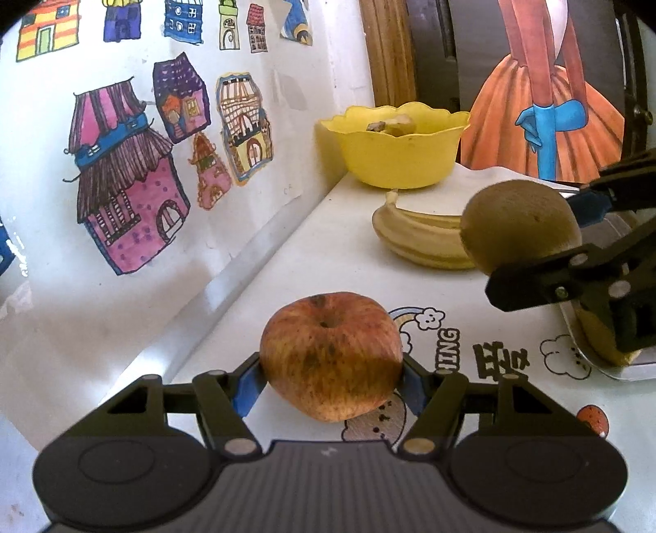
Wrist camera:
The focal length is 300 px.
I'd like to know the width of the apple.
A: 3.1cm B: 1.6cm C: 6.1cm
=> C: 6.1cm
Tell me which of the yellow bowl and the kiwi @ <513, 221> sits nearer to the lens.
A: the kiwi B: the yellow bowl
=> A: the kiwi
